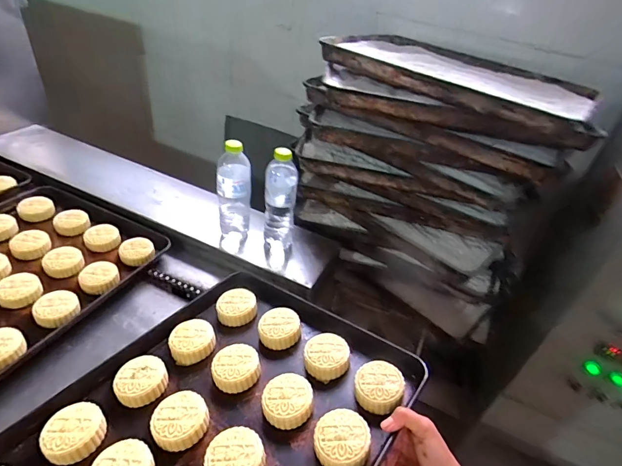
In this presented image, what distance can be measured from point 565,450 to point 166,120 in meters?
1.946

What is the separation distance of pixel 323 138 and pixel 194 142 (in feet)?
3.508

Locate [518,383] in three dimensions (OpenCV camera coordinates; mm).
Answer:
(608, 439, 1086)

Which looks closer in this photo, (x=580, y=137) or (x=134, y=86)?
(x=580, y=137)

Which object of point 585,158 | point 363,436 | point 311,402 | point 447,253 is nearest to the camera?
point 363,436

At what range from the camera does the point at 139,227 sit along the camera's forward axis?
886 millimetres

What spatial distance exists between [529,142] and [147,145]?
1718mm

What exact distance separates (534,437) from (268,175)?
1.179m

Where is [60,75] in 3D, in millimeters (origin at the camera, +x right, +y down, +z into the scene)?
(-1069, -677, 1676)

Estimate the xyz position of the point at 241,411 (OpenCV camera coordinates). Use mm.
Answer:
(-94, 243, 521)

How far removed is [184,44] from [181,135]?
391 millimetres

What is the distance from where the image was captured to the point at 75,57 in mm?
1656

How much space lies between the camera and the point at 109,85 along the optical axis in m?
1.747

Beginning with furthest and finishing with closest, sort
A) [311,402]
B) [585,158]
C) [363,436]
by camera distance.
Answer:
[585,158] → [311,402] → [363,436]

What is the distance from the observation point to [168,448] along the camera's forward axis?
1.563ft

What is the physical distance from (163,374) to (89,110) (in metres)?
1.654

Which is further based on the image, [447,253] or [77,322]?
[447,253]

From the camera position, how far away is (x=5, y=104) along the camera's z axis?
1116 mm

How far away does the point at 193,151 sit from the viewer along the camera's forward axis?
69.68 inches

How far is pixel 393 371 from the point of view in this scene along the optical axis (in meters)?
0.523

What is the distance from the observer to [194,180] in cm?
190.6

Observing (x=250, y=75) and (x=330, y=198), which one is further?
(x=250, y=75)

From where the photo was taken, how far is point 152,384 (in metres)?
0.537
